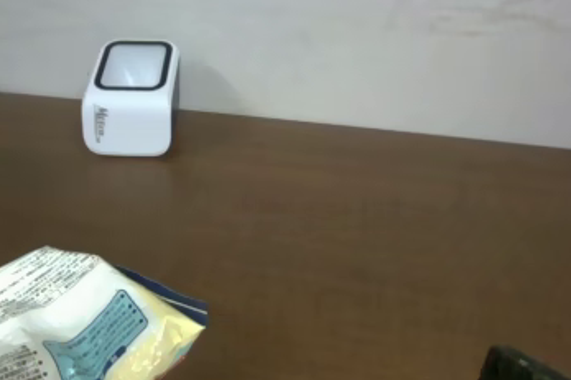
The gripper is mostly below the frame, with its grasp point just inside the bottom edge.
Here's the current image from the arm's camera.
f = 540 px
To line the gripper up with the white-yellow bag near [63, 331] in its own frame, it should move 3.3 in left and 5.1 in down.
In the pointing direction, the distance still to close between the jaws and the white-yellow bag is 6.3 in.
